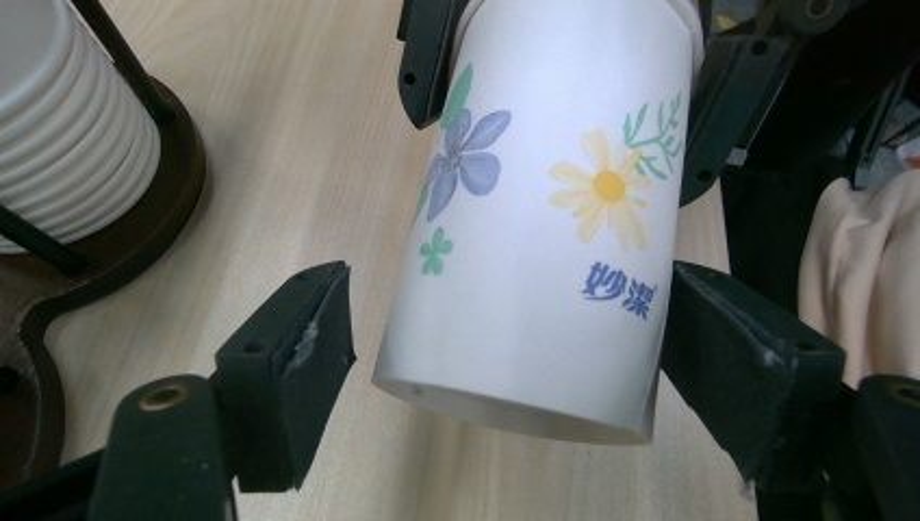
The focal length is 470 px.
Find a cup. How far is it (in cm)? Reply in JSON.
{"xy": [526, 326], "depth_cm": 7.3}
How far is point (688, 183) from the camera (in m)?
0.107
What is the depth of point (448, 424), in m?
0.152
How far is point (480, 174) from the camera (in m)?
0.082
